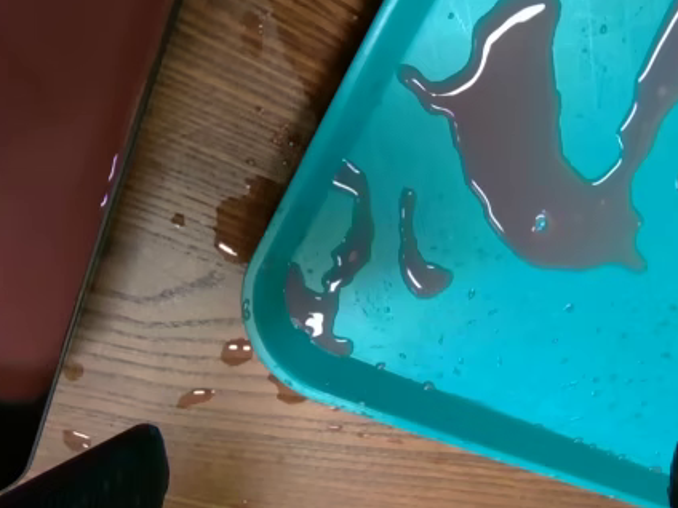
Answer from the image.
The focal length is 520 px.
the tray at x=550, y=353 L/R of the jaws:
right
depth to the tray:
23.0 centimeters
